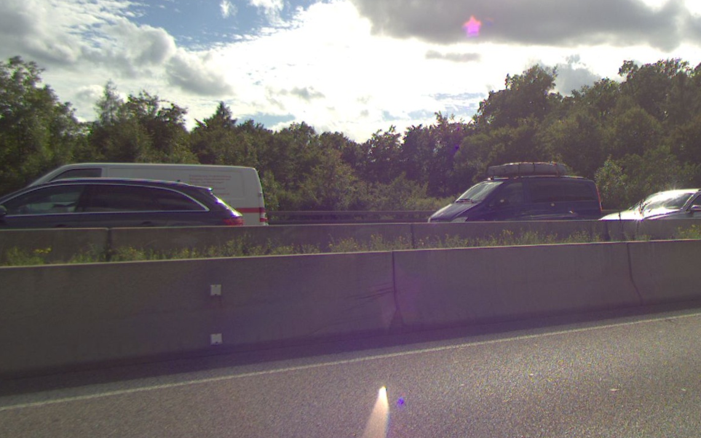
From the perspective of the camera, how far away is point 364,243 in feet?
22.8

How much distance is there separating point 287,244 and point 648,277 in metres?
4.88

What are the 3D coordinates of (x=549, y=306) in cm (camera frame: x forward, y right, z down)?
(701, 237, 101)

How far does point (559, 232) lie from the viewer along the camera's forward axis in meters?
7.91

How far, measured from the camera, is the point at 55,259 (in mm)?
5384

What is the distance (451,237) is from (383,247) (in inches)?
52.9

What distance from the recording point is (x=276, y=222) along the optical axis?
738 centimetres

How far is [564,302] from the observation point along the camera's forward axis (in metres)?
7.16

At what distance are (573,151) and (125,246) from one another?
208ft

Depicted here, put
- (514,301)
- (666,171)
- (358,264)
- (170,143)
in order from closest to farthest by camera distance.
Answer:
1. (358,264)
2. (514,301)
3. (170,143)
4. (666,171)

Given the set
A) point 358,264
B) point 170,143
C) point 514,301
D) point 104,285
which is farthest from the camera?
point 170,143

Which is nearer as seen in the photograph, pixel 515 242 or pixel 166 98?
pixel 515 242

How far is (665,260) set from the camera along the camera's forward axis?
26.4 feet

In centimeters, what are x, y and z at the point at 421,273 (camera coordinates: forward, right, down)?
(659, 79, 57)

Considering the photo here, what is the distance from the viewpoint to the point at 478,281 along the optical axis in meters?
6.85

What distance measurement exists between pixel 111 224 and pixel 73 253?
0.46 meters

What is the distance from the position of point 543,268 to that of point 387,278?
2.10 meters

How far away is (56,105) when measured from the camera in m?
33.7

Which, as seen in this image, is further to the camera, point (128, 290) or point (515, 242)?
point (515, 242)

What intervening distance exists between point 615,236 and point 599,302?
1053 mm

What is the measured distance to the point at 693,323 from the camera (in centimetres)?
630

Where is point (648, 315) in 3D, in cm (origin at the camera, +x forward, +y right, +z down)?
(664, 344, 109)
